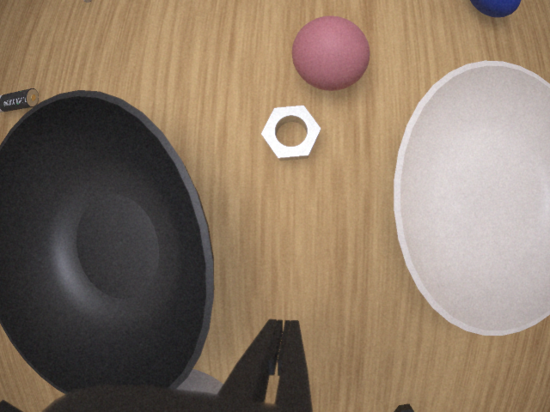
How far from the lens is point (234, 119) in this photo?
16.7 centimetres

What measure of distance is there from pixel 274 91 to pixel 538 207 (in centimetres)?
18.3

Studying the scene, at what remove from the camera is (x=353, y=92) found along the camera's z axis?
0.530ft

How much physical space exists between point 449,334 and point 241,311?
12.8 cm

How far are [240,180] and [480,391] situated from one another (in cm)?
21.8

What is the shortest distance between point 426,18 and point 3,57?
1.147ft

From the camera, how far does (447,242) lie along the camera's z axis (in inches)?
6.05

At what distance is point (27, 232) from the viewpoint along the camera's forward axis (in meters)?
0.155

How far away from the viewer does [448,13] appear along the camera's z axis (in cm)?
15.5

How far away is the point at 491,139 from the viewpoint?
0.151m

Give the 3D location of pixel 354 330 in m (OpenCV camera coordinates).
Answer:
(0.044, 0.071, 0.163)

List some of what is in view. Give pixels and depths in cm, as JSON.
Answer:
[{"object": "bowl", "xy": [96, 246], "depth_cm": 17.1}, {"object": "battery", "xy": [15, 100], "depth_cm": 16.6}, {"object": "nut", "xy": [284, 118], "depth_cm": 15.5}, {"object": "ball", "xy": [331, 53], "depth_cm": 12.5}]

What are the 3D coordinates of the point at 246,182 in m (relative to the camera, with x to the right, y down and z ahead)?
(-0.016, -0.013, 0.167)

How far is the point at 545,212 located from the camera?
145 mm

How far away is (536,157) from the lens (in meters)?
0.145
